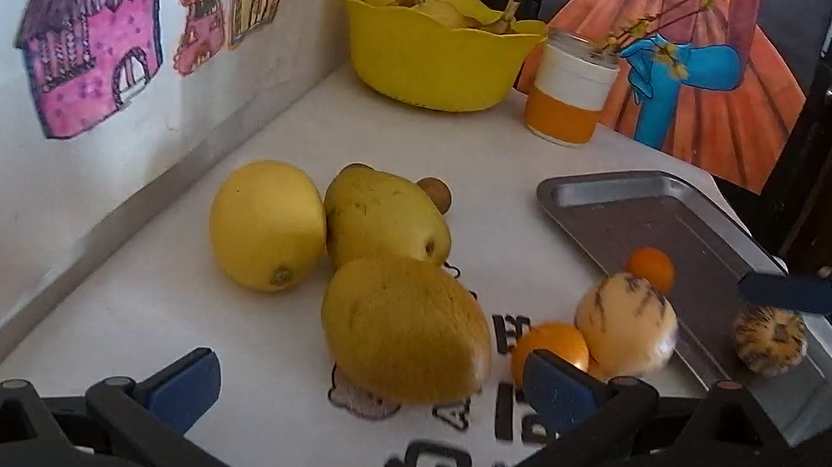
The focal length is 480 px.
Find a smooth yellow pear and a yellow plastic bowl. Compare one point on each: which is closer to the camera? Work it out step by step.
Smooth yellow pear: pixel (376, 214), depth: about 20.3 cm
Yellow plastic bowl: pixel (405, 55), depth: about 38.2 cm
Compare the depths: 20.3 < 38.2
Closer to the camera: smooth yellow pear
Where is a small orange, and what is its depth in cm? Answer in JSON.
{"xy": [647, 263], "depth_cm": 25.2}
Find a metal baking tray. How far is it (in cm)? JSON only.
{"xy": [615, 214], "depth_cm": 34.0}
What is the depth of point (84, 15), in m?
0.14
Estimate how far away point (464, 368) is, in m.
0.16
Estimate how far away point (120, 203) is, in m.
0.19
